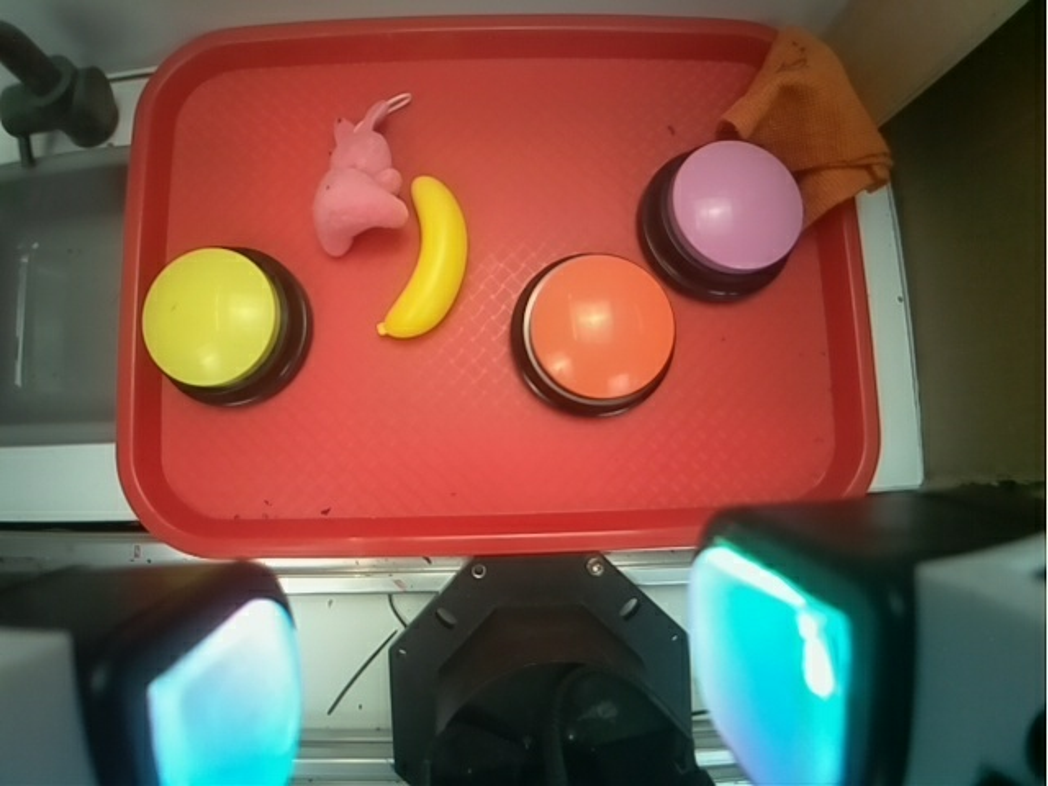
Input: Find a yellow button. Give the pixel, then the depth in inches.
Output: column 223, row 321, 10.3 in
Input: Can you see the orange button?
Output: Yep
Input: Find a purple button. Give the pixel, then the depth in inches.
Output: column 729, row 212, 10.5 in
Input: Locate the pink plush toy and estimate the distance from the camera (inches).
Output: column 357, row 187, 10.5 in
